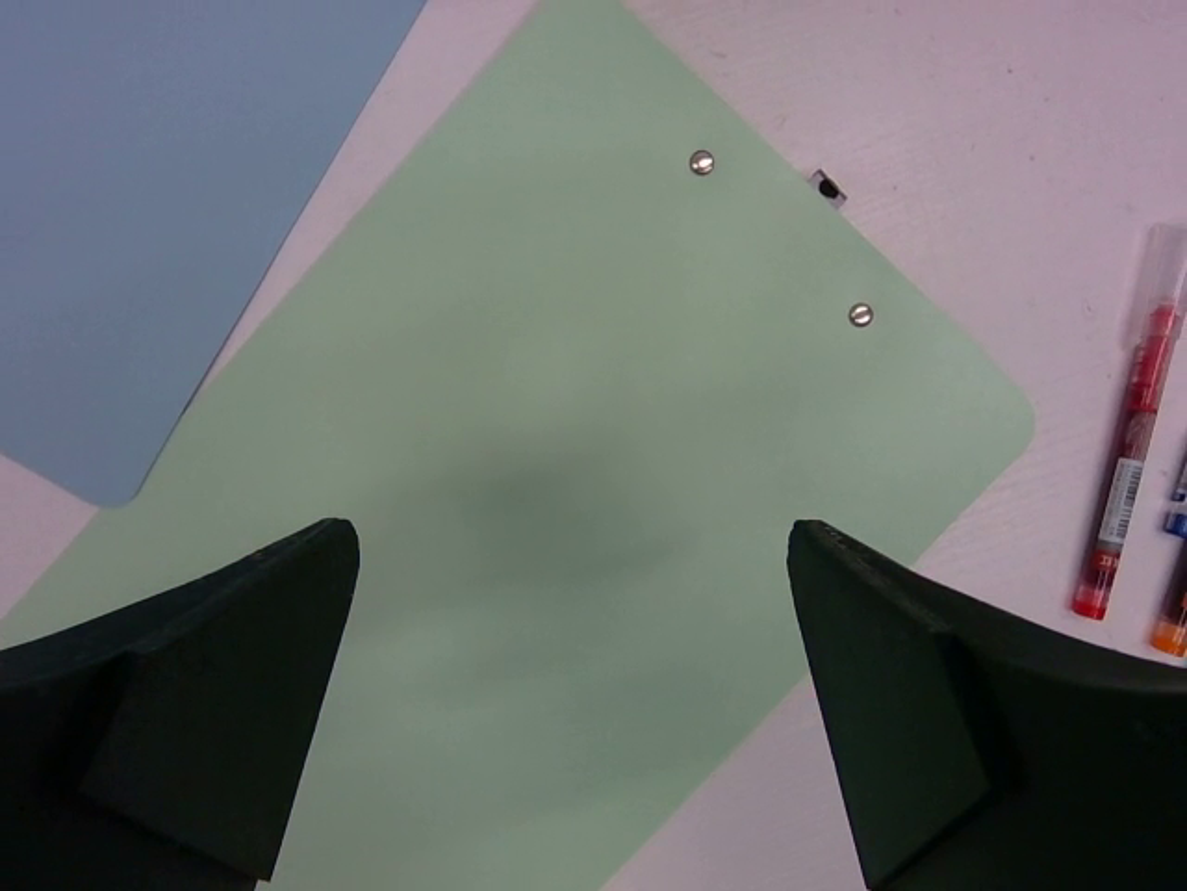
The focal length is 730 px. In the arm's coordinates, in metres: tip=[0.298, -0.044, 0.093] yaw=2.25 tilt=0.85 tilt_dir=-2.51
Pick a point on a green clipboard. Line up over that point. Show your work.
Green clipboard: pixel (559, 466)
Where the gripper would land: (566, 493)
Error right in the image ≈ -0.002 m
Error up in the image ≈ 0.009 m
Image right, in the arm's axes = (cos(yaw), sin(yaw)) = (cos(2.25), sin(2.25)) = (-0.628, 0.778)
Image up, in the arm's axes = (-sin(yaw), cos(yaw)) = (-0.778, -0.628)
Move = error right × image right + error up × image up = -0.002 × (-0.628, 0.778) + 0.009 × (-0.778, -0.628) = (-0.006, -0.007) m
New position = tip + move = (0.298, -0.044) + (-0.006, -0.007) = (0.292, -0.051) m
Length of the move = √((-0.006)² + (-0.007)²) = 0.009 m
Lined up already (within 0.02 m)? 0.009 < 0.02, so yes
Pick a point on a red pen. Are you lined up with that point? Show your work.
Red pen: pixel (1132, 448)
Where the gripper would land: (566, 493)
Error right in the image ≈ 0.200 m
Error up in the image ≈ 0.015 m
Image right, in the arm's axes = (cos(yaw), sin(yaw)) = (cos(2.25), sin(2.25)) = (-0.628, 0.778)
Image up, in the arm's axes = (-sin(yaw), cos(yaw)) = (-0.778, -0.628)
Move = error right × image right + error up × image up = 0.200 × (-0.628, 0.778) + 0.015 × (-0.778, -0.628) = (-0.137, 0.146) m
New position = tip + move = (0.298, -0.044) + (-0.137, 0.146) = (0.161, 0.102) m
Length of the move = √((-0.137)² + 0.146²) = 0.200 m
Lined up (within 0.02 m)? 0.200 ≥ 0.02, so no
